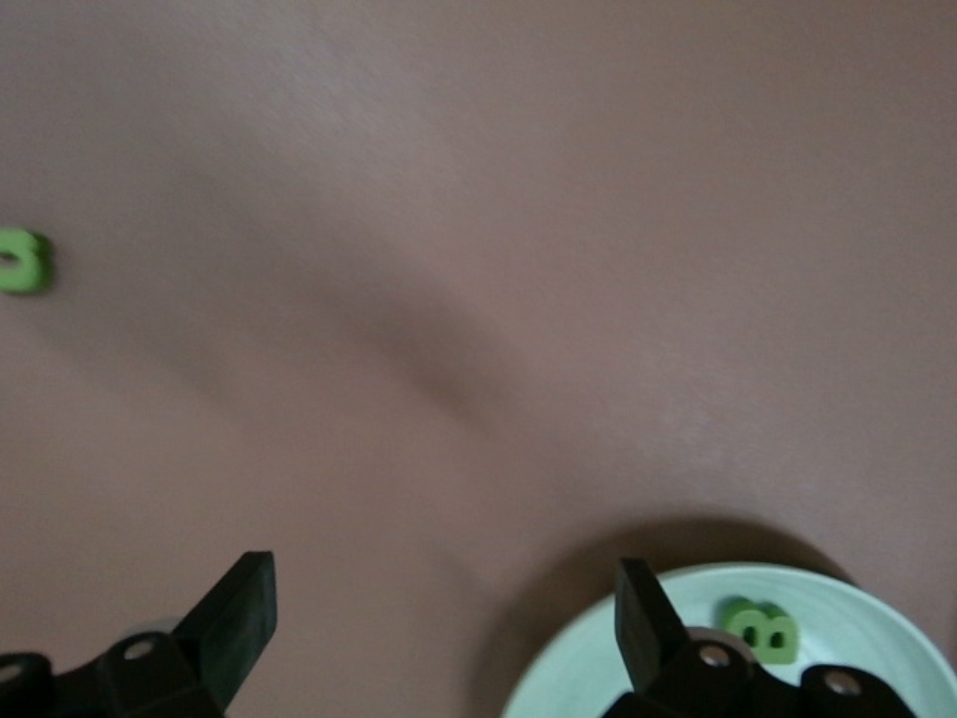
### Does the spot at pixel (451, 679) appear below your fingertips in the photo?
yes

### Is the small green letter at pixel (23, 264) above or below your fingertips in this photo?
above

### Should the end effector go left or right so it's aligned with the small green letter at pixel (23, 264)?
left

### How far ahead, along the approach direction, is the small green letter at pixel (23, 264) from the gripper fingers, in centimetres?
approx. 7.0cm

